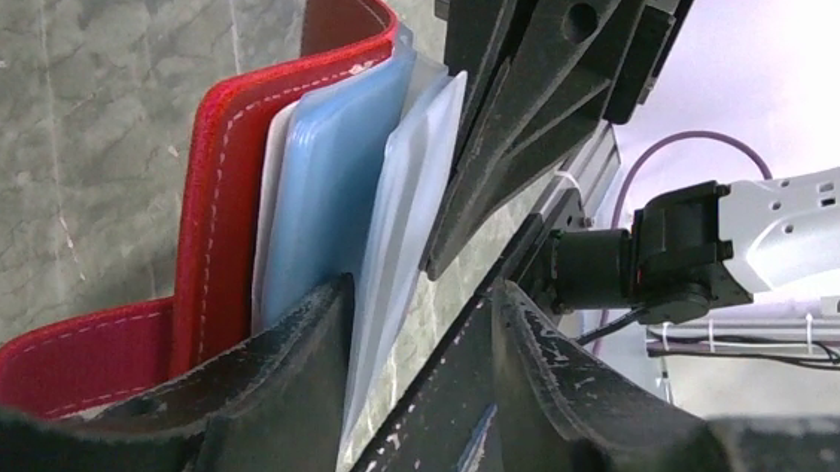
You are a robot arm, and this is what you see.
**fingertips to the red card holder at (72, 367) under 1.6 inches?**
no

